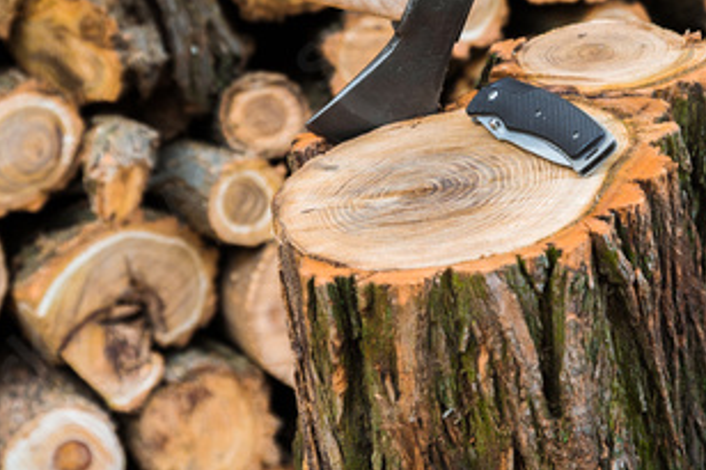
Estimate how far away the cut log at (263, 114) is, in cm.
244.7
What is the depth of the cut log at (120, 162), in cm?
217.6
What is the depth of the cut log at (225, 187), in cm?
231.1
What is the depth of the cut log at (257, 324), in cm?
242.0
